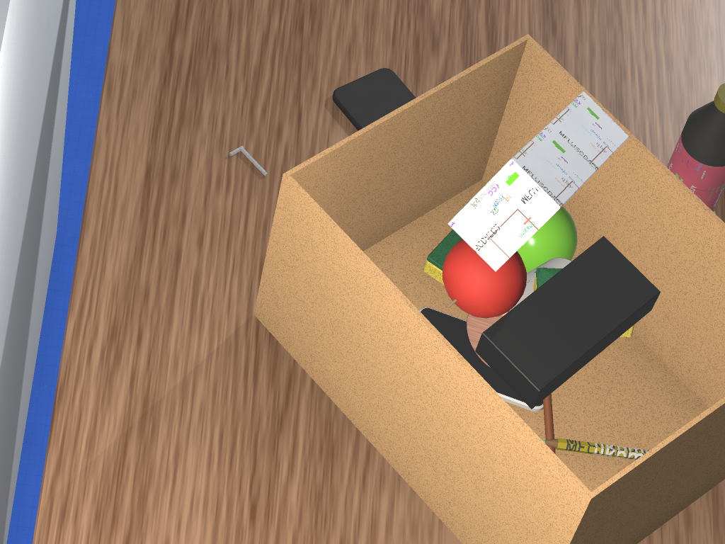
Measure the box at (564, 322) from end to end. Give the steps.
Real size ≈ 15.7 cm
Endpoints: (500, 376), (634, 265)
Size in pixels = √((634 − 500)² + (376 − 265)²) = 174 px
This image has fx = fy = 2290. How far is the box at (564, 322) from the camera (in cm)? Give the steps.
Distance = focal length × real size / size in pixels = 2290 × 15.7 / 174 = 206.6 cm
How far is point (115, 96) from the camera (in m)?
2.320
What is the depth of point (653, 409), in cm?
219.7
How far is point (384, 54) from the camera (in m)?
2.409
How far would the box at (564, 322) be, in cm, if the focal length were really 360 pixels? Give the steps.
Distance = focal length × real size / size in pixels = 360 × 15.7 / 174 = 32.5 cm
